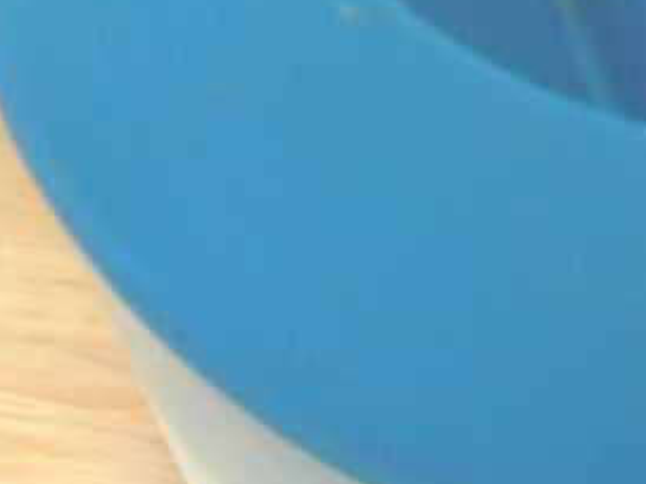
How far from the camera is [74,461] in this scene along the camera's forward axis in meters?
0.41

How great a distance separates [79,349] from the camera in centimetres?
41.2

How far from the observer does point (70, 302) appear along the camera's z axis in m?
0.42

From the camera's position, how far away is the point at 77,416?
1.337 ft

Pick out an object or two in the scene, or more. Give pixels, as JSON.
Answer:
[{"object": "broad blue lid", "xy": [431, 278]}]

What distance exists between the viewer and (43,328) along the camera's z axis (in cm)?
41.4

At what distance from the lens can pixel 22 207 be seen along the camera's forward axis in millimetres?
424

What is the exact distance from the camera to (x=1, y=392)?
410 mm
